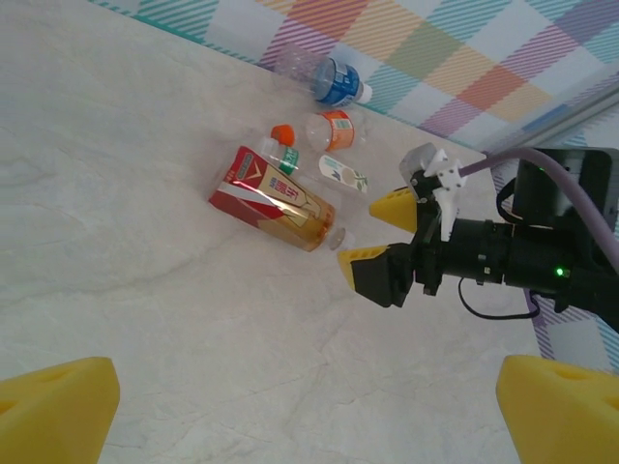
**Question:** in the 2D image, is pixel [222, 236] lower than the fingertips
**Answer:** no

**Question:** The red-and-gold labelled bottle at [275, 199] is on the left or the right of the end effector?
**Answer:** left

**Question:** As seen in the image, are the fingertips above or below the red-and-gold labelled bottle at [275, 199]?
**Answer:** below

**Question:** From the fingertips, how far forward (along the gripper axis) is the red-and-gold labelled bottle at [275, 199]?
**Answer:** 32 cm

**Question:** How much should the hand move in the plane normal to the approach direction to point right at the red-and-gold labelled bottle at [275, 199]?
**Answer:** 3 cm to the left, 8 cm down

